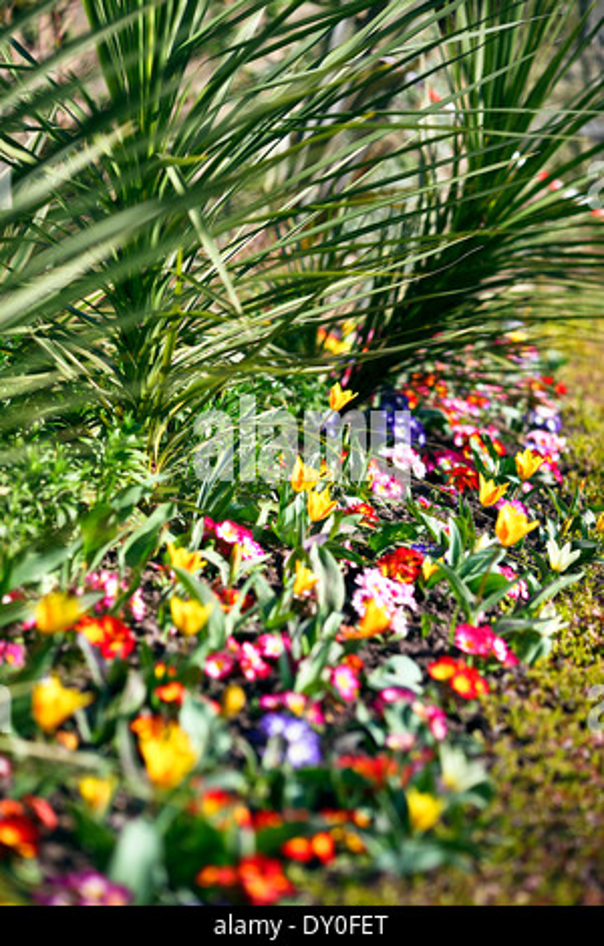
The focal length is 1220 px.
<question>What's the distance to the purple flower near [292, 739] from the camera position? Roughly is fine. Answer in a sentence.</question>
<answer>The purple flower near [292, 739] sits 144 centimetres from the camera.</answer>
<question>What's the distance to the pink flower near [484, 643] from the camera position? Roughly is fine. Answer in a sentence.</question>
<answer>The pink flower near [484, 643] sits 165 centimetres from the camera.</answer>
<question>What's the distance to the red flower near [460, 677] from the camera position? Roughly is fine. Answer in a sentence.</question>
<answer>The red flower near [460, 677] sits 156 centimetres from the camera.</answer>
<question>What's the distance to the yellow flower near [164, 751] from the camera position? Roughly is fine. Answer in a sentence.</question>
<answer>The yellow flower near [164, 751] sits 127 centimetres from the camera.</answer>
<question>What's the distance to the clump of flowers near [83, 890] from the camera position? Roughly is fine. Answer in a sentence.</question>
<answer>The clump of flowers near [83, 890] sits 128 centimetres from the camera.</answer>
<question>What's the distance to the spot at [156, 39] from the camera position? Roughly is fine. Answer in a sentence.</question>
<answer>The spot at [156, 39] sits 163 centimetres from the camera.</answer>
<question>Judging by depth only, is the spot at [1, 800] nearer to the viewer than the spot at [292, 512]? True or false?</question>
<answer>true</answer>
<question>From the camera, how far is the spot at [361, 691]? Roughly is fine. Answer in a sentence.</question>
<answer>Along the camera's viewing axis, the spot at [361, 691] is 158 centimetres out.</answer>
